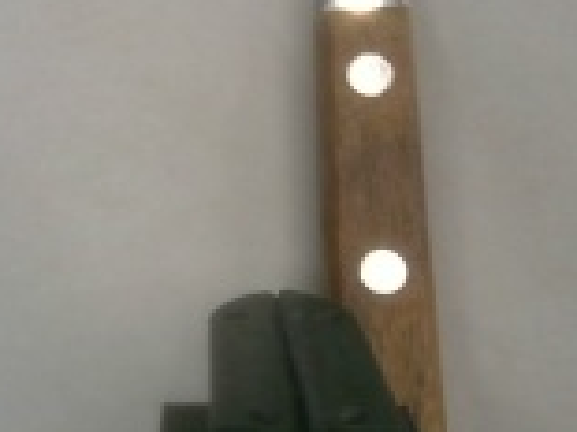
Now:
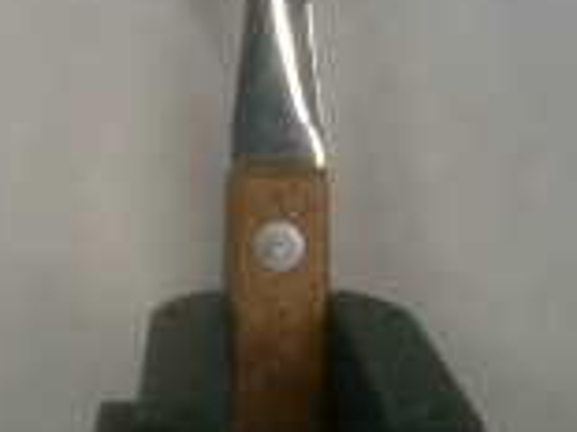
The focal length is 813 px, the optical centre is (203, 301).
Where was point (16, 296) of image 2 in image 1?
[157, 129]
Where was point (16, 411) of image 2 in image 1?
[163, 251]
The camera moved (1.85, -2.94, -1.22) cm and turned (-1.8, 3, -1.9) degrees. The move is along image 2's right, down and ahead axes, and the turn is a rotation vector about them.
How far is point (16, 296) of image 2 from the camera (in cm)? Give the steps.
Match in image 1: (157, 129)
Lens distortion: small
With the camera's turn undone = (157, 129) rotated by (1.8, -3, 1.9) degrees = (120, 99)
Shift in y = 99 - 296 = -197 px
Pixels from centre = 99 - 301 = -202 px
Depth = (focal length * move down - pixels from centre * move ahead) / shift = (813 * (-2.94) - (-202) * (-1.22)) / (-197) = (-2390.22 - 246.44) / (-197) = -2636.66 / (-197) = 13.4 cm
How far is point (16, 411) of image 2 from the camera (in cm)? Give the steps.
Match in image 1: (163, 251)
Lens distortion: small
With the camera's turn undone = (163, 251) rotated by (1.8, -3, 1.9) degrees = (122, 223)
Shift in y = 223 - 411 = -188 px
Pixels from centre = 223 - 301 = -78 px
Depth = (focal length * move down - pixels from centre * move ahead) / shift = (813 * (-2.94) - (-78) * (-1.22)) / (-188) = (-2390.22 - 95.16) / (-188) = -2485.38 / (-188) = 13.2 cm
